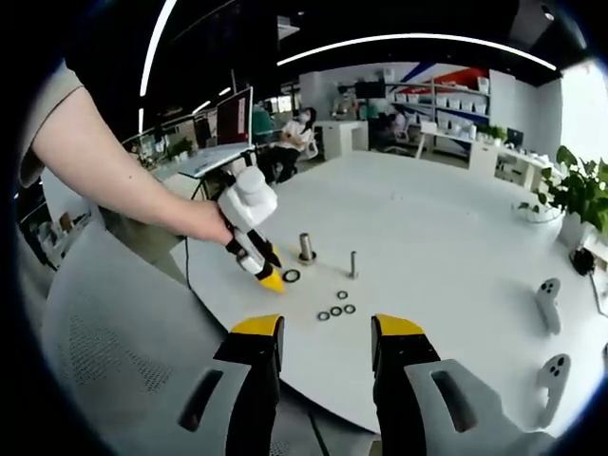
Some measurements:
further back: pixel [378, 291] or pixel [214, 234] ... pixel [378, 291]
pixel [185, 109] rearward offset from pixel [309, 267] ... 3.726m
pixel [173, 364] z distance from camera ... 0.195m
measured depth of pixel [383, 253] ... 0.400m
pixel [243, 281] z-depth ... 0.369m
